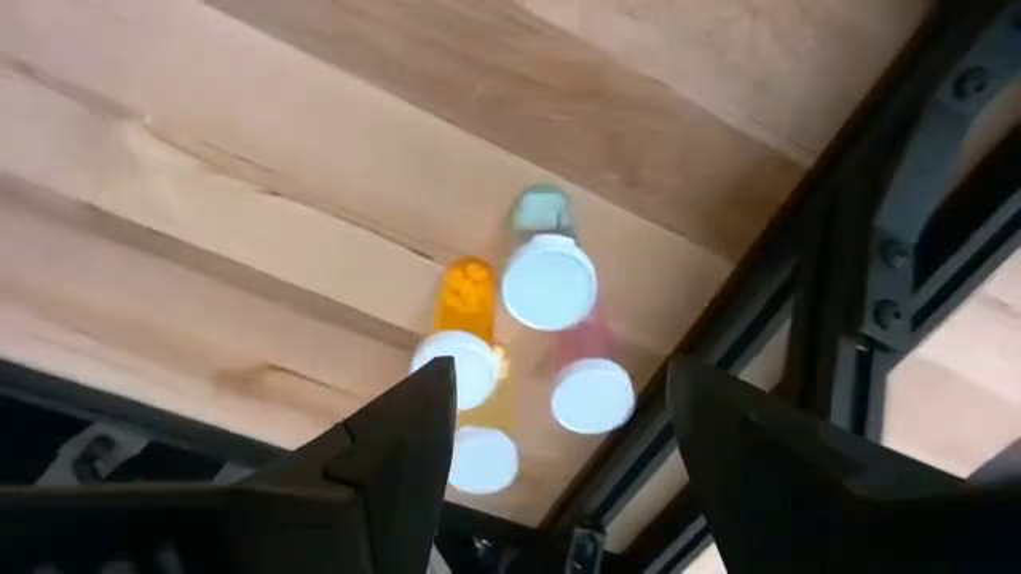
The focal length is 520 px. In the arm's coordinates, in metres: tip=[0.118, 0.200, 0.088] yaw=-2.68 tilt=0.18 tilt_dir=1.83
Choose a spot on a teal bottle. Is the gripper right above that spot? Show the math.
Teal bottle: pixel (541, 216)
Where the gripper would land: (565, 270)
Gap right in the image: about -0.007 m
Gap up in the image: about -0.007 m (as if seen from straight overhead; perspective puts the point's pixel above the landing spot)
Image right, in the arm's axes = (cos(yaw), sin(yaw)) = (cos(-2.68), sin(-2.68)) = (-0.895, -0.445)
Image up, in the arm's axes = (-sin(yaw), cos(yaw)) = (0.445, -0.895)
Move = gap right * image right + gap up * image up = -0.007 * (-0.895, -0.445) + (-0.007) * (0.445, -0.895) = (0.003, 0.009) m
New position = tip + move = (0.118, 0.200) + (0.003, 0.009) = (0.121, 0.209) m
Distance to move = sqrt(0.003^2 + 0.009^2) = 0.009 m
Lined up (within 0.02 m)? 0.009 < 0.02, so yes
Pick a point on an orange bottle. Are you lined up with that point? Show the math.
Orange bottle: pixel (465, 294)
Where the gripper would land: (565, 270)
Gap right in the image: about -0.036 m
Gap up in the image: about -0.037 m
Image right, in the arm's axes = (cos(yaw), sin(yaw)) = (cos(-2.68), sin(-2.68)) = (-0.895, -0.445)
Image up, in the arm's axes = (-sin(yaw), cos(yaw)) = (0.445, -0.895)
Move = gap right * image right + gap up * image up = -0.036 * (-0.895, -0.445) + (-0.037) * (0.445, -0.895) = (0.016, 0.049) m
New position = tip + move = (0.118, 0.200) + (0.016, 0.049) = (0.134, 0.249) m
Distance to move = sqrt(0.016^2 + 0.049^2) = 0.052 m
Lined up (within 0.02 m)? 0.052 >= 0.02, so no
